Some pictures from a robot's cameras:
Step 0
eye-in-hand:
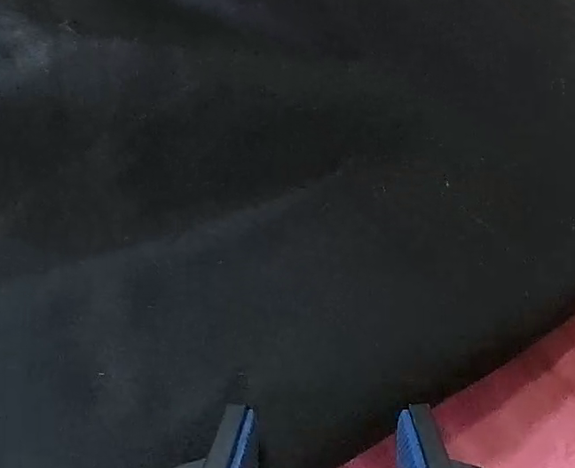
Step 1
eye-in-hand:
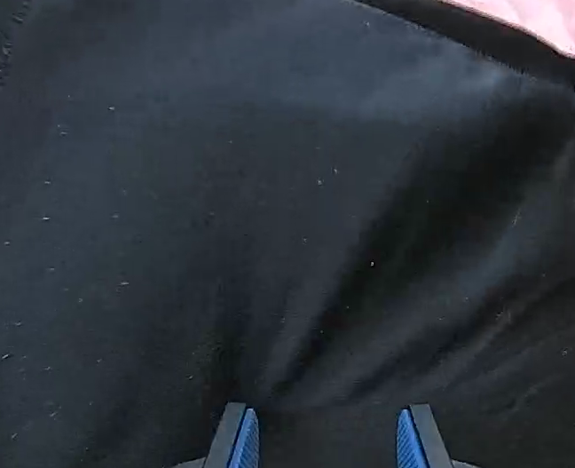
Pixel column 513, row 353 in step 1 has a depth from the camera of 16.5 cm.
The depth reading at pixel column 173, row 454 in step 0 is 12.7 cm.
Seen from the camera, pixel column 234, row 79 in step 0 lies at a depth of 18.4 cm.
